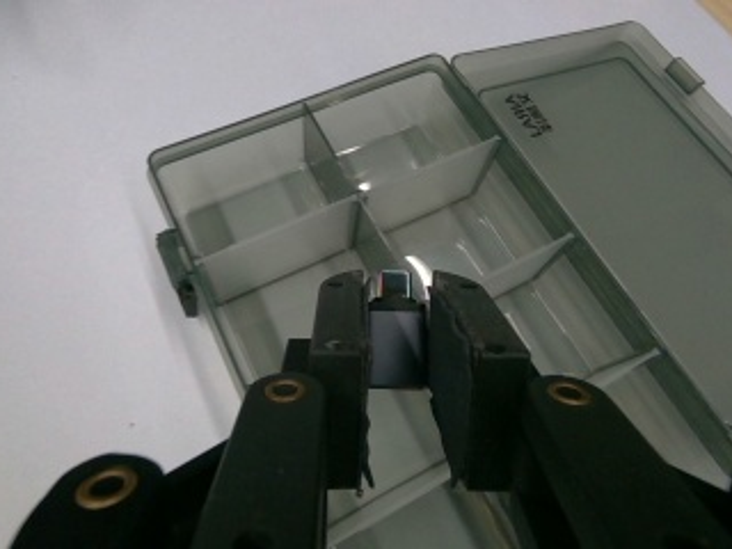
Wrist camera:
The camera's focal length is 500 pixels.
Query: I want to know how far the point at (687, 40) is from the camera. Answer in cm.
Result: About 28.5cm
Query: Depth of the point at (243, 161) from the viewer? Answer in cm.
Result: About 20.7cm
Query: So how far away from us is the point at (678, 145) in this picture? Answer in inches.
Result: About 9.9in
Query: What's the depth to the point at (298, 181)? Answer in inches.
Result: About 8.9in
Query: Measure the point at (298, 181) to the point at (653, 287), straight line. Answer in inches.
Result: About 6.4in
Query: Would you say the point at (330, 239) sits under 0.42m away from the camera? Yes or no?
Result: Yes
